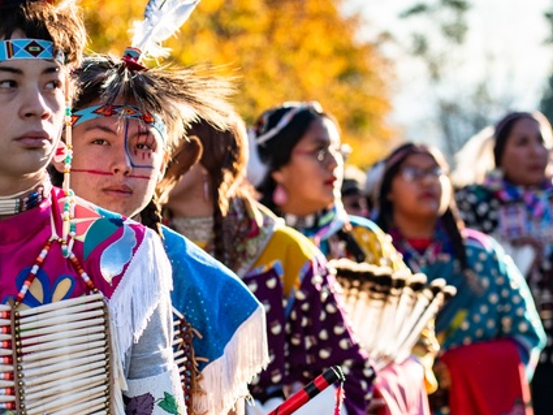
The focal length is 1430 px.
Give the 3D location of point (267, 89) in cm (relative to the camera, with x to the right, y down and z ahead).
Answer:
(-12, -154, 1872)

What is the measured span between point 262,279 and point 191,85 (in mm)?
901

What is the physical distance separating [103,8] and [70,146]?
8997 mm

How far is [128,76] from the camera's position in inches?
128

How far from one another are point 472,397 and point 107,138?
8.87ft

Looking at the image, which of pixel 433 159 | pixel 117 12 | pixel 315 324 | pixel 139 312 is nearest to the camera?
pixel 139 312

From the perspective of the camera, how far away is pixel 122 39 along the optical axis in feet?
40.9

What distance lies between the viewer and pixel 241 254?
4.01m

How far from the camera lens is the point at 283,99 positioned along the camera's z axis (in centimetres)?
1905

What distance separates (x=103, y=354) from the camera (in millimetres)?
2528

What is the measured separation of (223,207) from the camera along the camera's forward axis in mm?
3948

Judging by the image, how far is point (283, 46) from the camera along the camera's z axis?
69.5 feet

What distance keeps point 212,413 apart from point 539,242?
4088 mm

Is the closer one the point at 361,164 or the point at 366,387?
the point at 366,387

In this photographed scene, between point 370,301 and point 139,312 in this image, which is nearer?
point 139,312

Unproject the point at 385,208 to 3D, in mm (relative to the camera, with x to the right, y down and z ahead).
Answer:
(446, 6, 5868)

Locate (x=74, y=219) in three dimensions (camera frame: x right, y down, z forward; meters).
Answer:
(-0.37, 0.02, 2.62)

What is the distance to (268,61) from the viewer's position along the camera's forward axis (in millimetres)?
19979

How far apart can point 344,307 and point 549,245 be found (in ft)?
9.93

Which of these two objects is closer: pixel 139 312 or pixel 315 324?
pixel 139 312

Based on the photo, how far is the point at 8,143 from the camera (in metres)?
2.55

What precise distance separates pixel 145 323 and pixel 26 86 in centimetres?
48

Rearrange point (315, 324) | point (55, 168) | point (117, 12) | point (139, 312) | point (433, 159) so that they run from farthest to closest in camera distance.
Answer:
1. point (117, 12)
2. point (433, 159)
3. point (315, 324)
4. point (55, 168)
5. point (139, 312)
